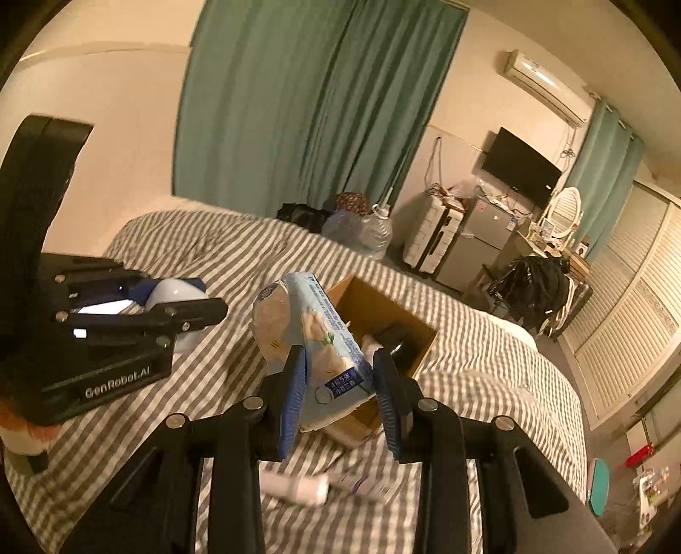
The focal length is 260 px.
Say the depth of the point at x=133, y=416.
Approximately 0.209 m.
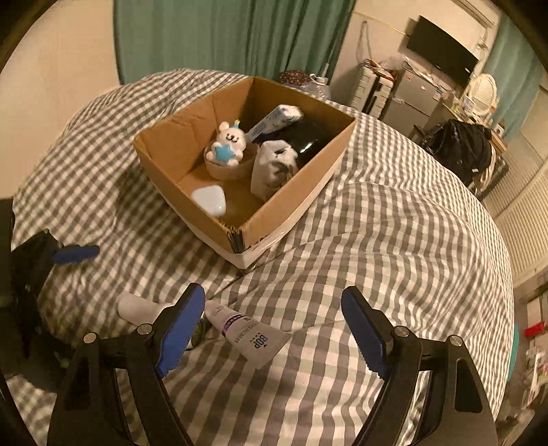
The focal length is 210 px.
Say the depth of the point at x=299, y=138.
Approximately 0.256 m.
